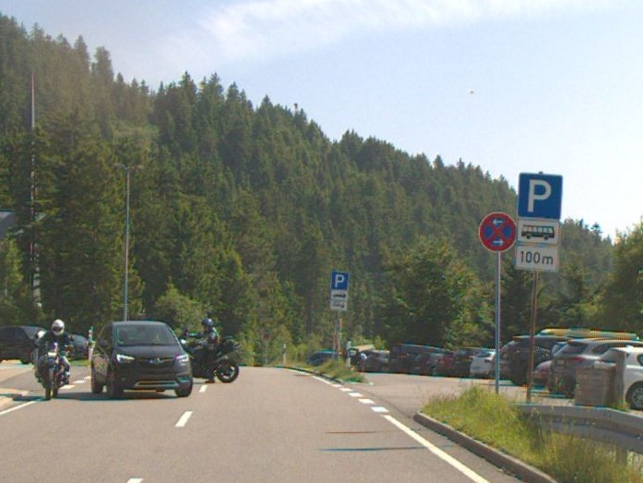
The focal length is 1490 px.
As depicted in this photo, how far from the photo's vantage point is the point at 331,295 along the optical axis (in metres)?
50.4

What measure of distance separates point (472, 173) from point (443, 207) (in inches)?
29.0

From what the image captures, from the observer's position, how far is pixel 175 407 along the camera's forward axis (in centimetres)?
2793

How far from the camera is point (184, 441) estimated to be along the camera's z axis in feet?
65.2

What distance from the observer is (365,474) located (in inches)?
608

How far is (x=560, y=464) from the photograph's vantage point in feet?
47.2

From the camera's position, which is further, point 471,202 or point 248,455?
point 471,202

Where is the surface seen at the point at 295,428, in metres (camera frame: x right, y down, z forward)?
(-0.40, 2.69, 22.45)

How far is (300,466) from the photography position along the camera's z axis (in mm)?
16289

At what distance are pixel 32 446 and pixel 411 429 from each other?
5.88m

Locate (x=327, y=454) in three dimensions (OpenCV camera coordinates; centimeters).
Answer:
(8, 244, 1776)

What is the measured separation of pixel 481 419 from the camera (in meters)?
19.5

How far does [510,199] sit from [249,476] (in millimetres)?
6608

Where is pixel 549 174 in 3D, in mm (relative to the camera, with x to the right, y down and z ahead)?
(3101, -867, 20299)

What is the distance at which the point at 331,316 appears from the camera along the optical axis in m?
50.5

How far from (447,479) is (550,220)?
6.19 meters

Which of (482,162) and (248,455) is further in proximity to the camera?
(482,162)

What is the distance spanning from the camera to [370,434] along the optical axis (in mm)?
20926

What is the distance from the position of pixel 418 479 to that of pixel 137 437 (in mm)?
6784

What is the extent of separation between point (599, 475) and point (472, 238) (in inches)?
404
